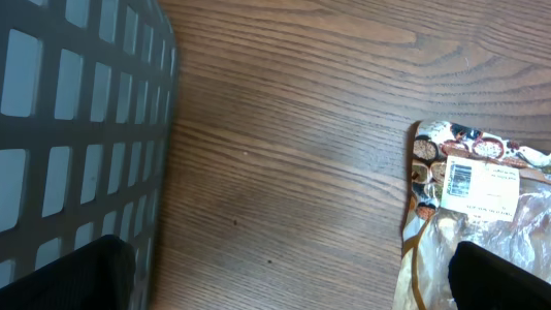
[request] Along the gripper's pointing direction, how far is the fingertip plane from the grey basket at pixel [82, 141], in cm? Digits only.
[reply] 6.3
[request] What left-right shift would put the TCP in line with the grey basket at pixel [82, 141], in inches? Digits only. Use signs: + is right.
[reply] -3.6
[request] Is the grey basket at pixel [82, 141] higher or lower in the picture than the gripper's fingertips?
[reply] higher
